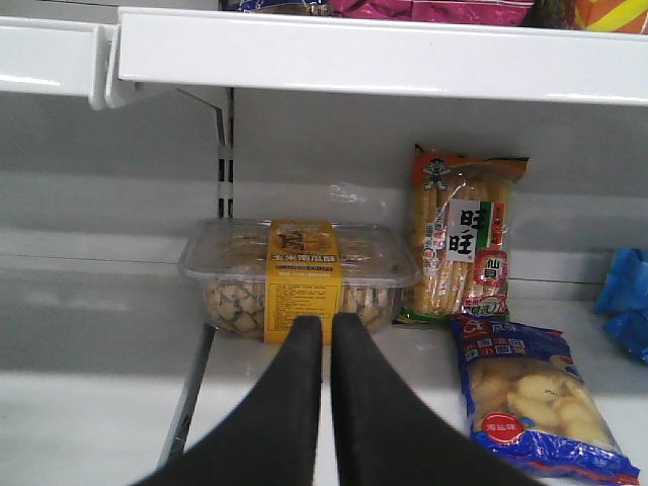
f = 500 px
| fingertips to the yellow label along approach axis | 13 inches |
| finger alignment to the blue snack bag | 7 inches right and 8 inches down |
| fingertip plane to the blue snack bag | 9 inches |
